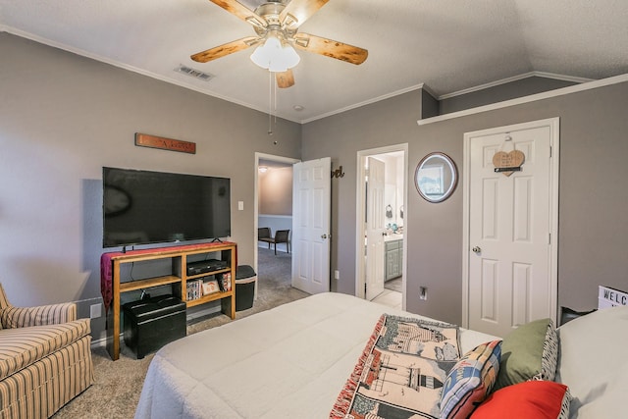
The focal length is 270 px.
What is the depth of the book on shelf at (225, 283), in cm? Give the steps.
Opposite edges: (225, 272), (225, 291)
True size ≈ 22.5 cm
Apparent size = 291 − 272 = 19 px
Distance from the camera = focal length × true size / apparent size = 270 × 22.5 / 19 = 319.7 cm
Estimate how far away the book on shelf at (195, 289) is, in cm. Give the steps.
Opposite edges: (195, 279), (194, 299)
True size ≈ 22.1 cm
Apparent size = √((195 − 194)² + (299 − 279)²) = 20 px
Distance from the camera = focal length × true size / apparent size = 270 × 22.1 / 20 = 298.4 cm
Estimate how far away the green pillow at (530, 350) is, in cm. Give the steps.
Opposite edges: (550, 319), (494, 390)
True size ≈ 34.8 cm
Apparent size = √((550 − 494)² + (390 − 319)²) = 90 px
Distance from the camera = focal length × true size / apparent size = 270 × 34.8 / 90 = 104.4 cm
